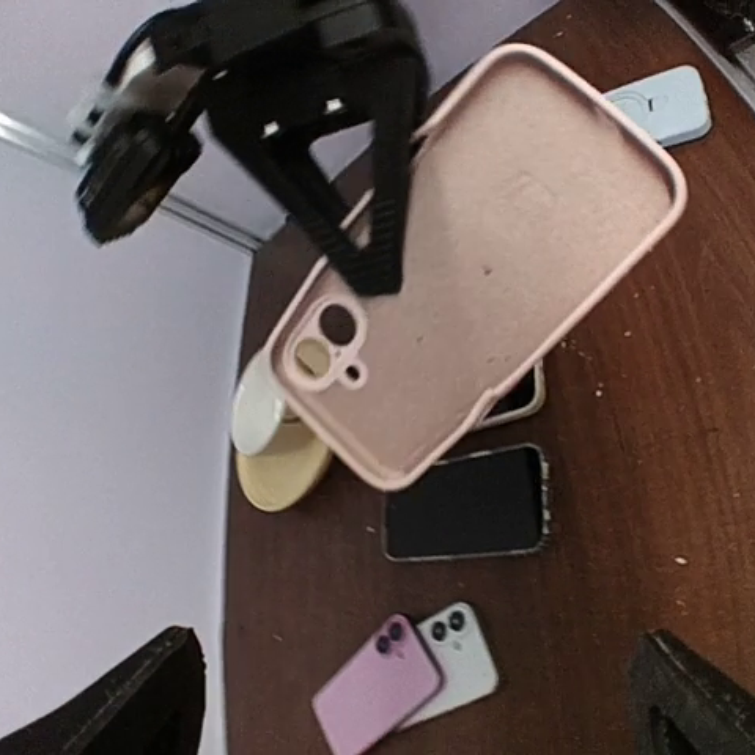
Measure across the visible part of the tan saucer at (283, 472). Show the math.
Physical size ≈ 6.2 cm
Opposite edges: (269, 445), (303, 496)
Size in the image = √((303 - 269)² + (496 - 445)²) = 61 px
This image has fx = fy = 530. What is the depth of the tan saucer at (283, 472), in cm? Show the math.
Depth = focal length · physical size / size in the image = 530 · 6.2 / 61 = 53.9 cm
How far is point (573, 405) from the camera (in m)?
0.347
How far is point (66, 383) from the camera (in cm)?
58.8
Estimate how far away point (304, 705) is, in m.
0.443
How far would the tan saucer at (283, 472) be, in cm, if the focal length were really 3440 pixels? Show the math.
Depth = focal length · physical size / size in the image = 3440 · 6.2 / 61 = 349.6 cm
